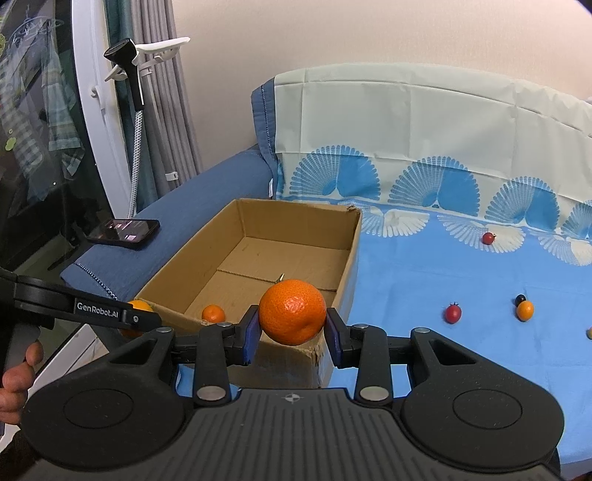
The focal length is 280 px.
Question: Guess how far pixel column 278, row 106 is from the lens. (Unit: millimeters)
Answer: 766

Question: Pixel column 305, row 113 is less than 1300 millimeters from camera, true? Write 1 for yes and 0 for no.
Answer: 1

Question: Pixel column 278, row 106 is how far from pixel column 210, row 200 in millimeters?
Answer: 387

